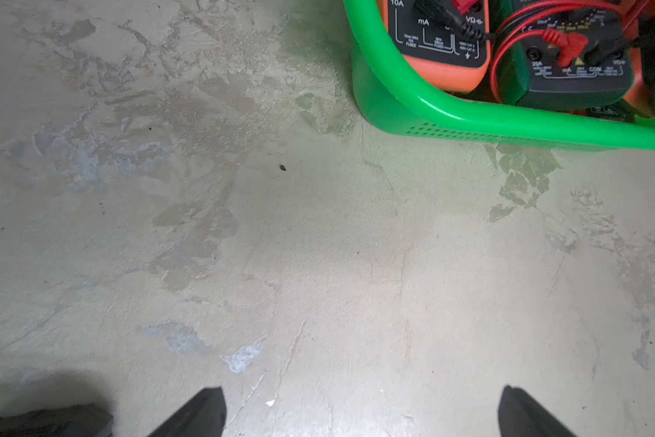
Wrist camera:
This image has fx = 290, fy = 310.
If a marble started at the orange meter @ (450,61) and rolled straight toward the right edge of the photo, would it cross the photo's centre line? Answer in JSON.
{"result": "no"}
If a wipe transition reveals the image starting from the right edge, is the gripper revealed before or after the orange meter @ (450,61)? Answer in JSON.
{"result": "after"}
